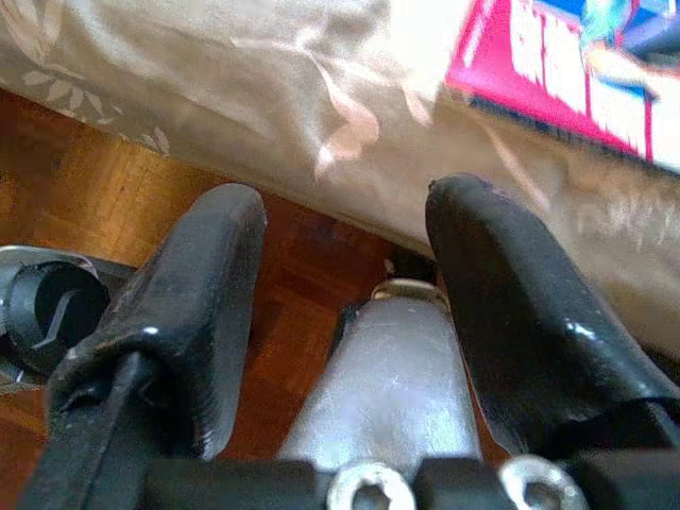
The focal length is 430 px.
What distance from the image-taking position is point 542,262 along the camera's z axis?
0.061 m

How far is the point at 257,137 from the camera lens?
0.863 feet

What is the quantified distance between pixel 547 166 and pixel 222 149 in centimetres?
19.9

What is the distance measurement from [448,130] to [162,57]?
0.169 meters

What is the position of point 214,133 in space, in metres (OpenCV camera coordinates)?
(-0.078, -0.076, 0.272)

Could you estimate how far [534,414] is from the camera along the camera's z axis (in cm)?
6.2

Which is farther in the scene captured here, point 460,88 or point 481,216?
point 460,88

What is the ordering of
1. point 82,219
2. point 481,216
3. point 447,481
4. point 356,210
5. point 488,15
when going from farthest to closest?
point 82,219 > point 356,210 > point 488,15 > point 481,216 > point 447,481

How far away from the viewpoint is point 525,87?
220mm

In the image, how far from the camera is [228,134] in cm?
26.8

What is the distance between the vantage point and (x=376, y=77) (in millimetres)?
230

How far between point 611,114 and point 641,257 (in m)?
0.083

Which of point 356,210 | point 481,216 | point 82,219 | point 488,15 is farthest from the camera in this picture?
point 82,219

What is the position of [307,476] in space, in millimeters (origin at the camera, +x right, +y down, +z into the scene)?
(-3, 25, 48)

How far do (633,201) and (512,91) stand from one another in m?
0.091

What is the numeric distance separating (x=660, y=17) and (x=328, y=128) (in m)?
0.182

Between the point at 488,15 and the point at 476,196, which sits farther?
the point at 488,15

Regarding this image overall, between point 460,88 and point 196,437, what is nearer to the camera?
point 196,437

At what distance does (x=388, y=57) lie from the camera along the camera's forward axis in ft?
0.743

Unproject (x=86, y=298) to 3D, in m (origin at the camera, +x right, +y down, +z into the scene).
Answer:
(-0.197, 0.037, 0.335)

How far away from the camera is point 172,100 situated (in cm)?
26.1

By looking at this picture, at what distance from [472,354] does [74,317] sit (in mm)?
333

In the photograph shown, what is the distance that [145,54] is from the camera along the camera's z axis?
0.245 meters
